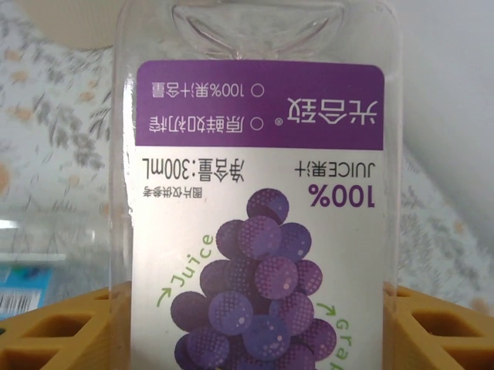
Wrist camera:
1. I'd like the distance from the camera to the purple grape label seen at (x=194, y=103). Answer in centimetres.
6.3
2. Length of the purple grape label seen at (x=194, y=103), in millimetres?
51
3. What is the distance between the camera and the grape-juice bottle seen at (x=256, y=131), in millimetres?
62
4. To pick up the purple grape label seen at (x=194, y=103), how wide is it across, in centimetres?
1.8
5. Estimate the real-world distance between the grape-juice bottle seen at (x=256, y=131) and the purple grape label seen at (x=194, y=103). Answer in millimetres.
14
